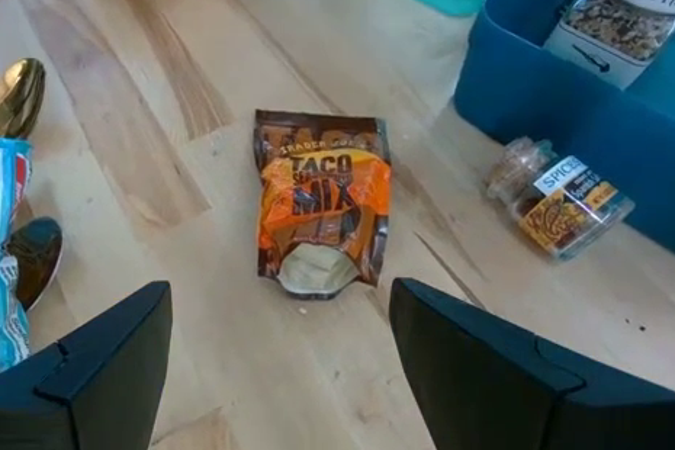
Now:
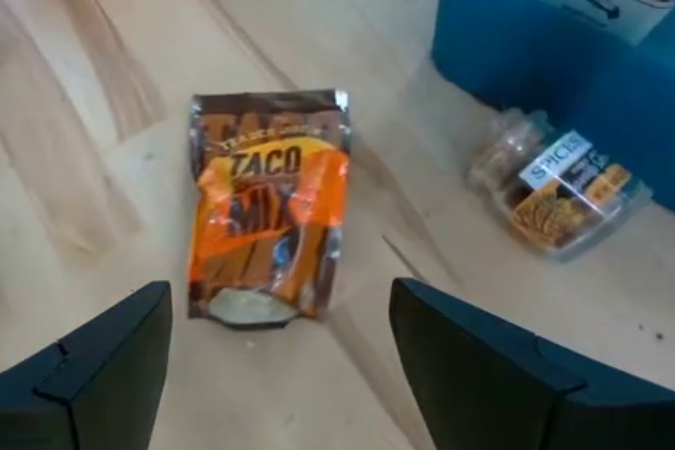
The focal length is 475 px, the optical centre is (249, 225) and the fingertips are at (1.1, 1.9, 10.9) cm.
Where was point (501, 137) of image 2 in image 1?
[516, 156]
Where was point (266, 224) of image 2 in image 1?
[327, 206]
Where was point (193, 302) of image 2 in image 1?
[264, 264]
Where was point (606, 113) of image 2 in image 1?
[598, 146]
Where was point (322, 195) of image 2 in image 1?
[373, 189]
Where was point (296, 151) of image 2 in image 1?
[347, 158]
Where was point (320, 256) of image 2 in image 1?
[374, 233]
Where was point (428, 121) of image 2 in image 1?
[452, 149]
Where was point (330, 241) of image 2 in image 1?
[381, 223]
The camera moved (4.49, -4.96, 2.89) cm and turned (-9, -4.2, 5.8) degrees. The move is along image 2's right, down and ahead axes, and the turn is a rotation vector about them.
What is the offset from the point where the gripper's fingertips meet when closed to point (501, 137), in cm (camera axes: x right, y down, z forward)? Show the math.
Match in image 1: (516, 156)
Lens distortion: small
With the camera's turn undone = (516, 156) rotated by (9, 4.2, -5.8) degrees = (563, 41)
Parallax in y = 41 - 137 = -96 px
Pixels from centre = 41 - 225 = -184 px
Depth = (focal length · move down - pixels from centre · move ahead) / parallax = (475 · (-4.96) - (-184) · 2.89) / (-96) = (-2356 - (-531.76)) / (-96) = -1824.24 / (-96) = 19.0 cm
Right of the camera = (x - centre x) · depth / focal length = (501 - 249) · 19.0 / 475 = 10.1 cm
Down from the camera = (y - centre y) · depth / focal length = (137 - 225) · 19.0 / 475 = -3.5 cm
Offset = (right, down, depth) - fingertips = (10.1, -3.5, 19.0) - (1.1, 1.9, 10.9) = (9.0, -5.4, 8.1) cm
Between the fingers? no
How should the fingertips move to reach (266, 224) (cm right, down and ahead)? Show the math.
Match in image 1: (327, 206)
Lens distortion: small
With the camera's turn undone = (327, 206) rotated by (9, 4.2, -5.8) degrees = (359, 119)
Parallax in y = 119 - 224 = -105 px
Pixels from centre = 119 - 225 = -106 px
Depth = (focal length · move down - pixels from centre · move ahead) / parallax = (475 · (-4.96) - (-106) · 2.89) / (-105) = (-2356 - (-306.34)) / (-105) = -2049.66 / (-105) = 19.5 cm
Right of the camera = (x - centre x) · depth / focal length = (266 - 249) · 19.5 / 475 = 0.7 cm
Down from the camera = (y - centre y) · depth / focal length = (224 - 225) · 19.5 / 475 = 0.0 cm
Offset = (right, down, depth) - fingertips = (0.7, 0.0, 19.5) - (1.1, 1.9, 10.9) = (-0.4, -1.9, 8.6) cm
Between the fingers? no
